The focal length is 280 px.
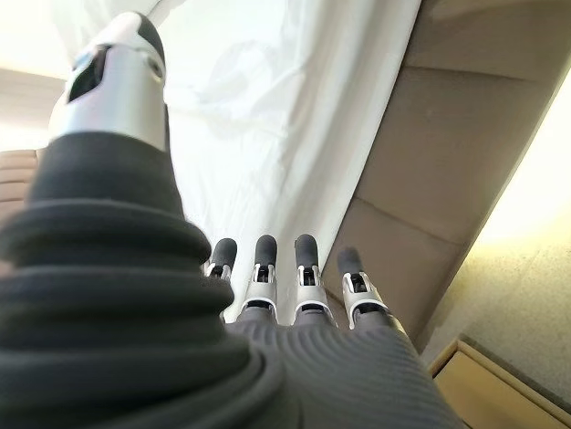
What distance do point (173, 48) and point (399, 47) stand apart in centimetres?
46.4

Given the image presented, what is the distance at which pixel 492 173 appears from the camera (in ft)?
1.253

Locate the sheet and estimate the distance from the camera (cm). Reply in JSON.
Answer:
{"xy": [269, 114], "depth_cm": 40.7}

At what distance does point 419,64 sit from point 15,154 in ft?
6.503

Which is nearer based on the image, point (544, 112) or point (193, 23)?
point (544, 112)

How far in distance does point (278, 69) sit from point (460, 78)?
0.238 meters

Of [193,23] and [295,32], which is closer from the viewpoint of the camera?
[295,32]

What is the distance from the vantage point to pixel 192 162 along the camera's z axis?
0.571 metres

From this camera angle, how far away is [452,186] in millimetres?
407

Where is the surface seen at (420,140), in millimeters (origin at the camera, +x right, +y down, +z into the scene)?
(193, -109, 426)

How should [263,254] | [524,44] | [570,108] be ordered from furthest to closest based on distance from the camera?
[570,108], [524,44], [263,254]

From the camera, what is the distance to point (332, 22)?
1.169 feet

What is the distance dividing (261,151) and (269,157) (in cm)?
1.9

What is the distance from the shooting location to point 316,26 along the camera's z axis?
352 mm

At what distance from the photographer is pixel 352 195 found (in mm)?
504

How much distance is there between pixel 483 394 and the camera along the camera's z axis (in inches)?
18.87

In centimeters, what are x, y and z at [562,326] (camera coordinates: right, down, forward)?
(42.5, 17.0, 49.0)

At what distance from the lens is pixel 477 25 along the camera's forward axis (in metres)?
0.367
